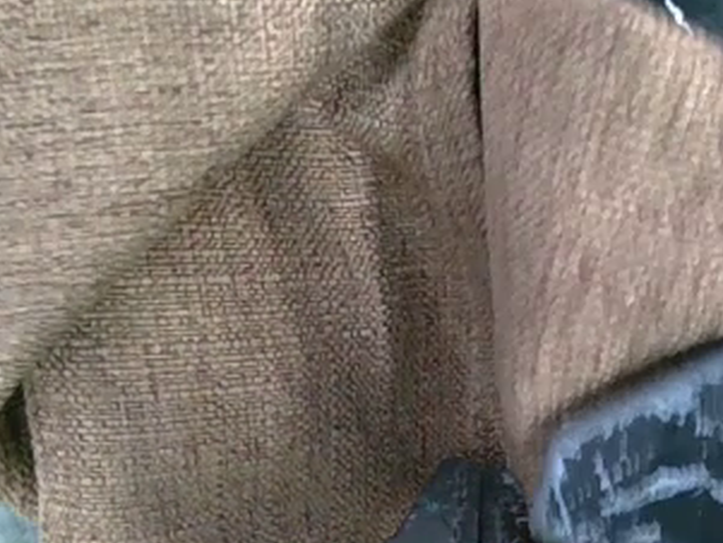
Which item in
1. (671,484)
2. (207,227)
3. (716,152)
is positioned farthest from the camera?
(207,227)

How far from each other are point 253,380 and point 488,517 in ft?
0.128

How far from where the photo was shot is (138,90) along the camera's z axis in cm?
11.7

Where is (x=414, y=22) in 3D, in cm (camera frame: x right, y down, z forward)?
(0.8, -3.4, 13.3)

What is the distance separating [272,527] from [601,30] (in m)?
0.081

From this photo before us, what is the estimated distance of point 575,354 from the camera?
0.108 metres

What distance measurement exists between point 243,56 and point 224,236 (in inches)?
0.96

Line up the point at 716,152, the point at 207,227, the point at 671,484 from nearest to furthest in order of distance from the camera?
the point at 671,484 → the point at 716,152 → the point at 207,227

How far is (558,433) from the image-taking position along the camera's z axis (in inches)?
4.01

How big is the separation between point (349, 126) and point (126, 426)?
0.051 metres

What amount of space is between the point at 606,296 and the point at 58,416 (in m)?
0.074

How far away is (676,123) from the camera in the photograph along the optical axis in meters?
0.112

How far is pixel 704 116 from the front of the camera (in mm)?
111

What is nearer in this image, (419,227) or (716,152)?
(716,152)

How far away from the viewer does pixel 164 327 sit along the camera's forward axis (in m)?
0.131

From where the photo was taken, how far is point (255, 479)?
0.134m

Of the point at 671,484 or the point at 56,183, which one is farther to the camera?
the point at 56,183

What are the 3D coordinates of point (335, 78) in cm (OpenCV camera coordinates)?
(-0.3, -2.6, 13.1)

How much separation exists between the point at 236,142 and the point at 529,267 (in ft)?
0.131

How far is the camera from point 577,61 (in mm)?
117

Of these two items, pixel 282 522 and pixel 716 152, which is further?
pixel 282 522

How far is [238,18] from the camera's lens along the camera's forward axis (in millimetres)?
119

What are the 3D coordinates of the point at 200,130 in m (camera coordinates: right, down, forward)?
(-0.019, -0.017, 0.120)
